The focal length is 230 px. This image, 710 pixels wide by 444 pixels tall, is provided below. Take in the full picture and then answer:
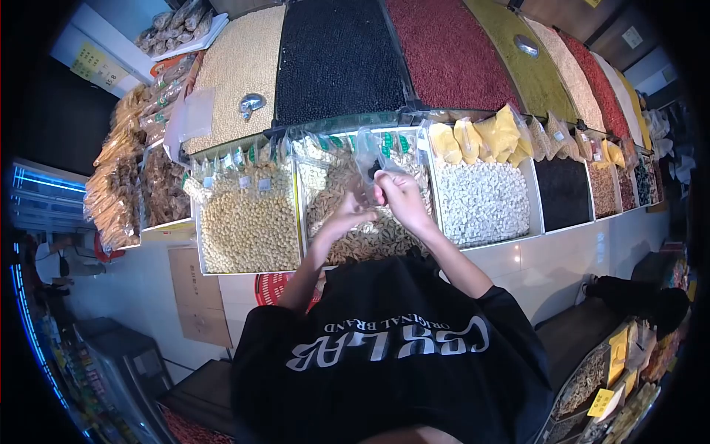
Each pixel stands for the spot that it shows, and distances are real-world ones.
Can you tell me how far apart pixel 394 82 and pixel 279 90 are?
1.176 feet

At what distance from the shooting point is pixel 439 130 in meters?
0.65

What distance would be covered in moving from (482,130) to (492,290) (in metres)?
0.52

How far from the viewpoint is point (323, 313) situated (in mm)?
342

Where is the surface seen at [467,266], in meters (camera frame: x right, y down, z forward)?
(0.182, 0.079, 0.345)

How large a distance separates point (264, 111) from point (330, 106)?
0.23 meters

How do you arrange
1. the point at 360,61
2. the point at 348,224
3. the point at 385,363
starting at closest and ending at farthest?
the point at 385,363
the point at 348,224
the point at 360,61

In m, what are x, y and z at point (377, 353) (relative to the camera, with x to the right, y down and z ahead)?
(0.022, 0.154, 0.229)

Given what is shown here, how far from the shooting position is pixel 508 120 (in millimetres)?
565

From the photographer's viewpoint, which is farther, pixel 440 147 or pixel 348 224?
pixel 440 147

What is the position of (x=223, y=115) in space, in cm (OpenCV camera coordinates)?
(-45.3, -34.8, 60.5)

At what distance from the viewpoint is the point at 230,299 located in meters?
1.60

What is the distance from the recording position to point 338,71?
57.8 centimetres

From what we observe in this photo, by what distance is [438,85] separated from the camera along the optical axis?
1.932ft

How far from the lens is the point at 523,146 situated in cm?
59.2

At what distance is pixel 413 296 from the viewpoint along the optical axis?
343mm

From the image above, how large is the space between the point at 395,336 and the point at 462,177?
60.7 cm

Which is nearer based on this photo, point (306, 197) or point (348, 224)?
point (348, 224)

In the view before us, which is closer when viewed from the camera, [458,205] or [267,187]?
[267,187]

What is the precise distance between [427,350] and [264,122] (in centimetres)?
71.0

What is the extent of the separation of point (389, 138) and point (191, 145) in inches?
26.96

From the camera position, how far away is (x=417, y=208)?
33.0 cm

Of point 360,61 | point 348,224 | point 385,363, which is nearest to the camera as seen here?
point 385,363
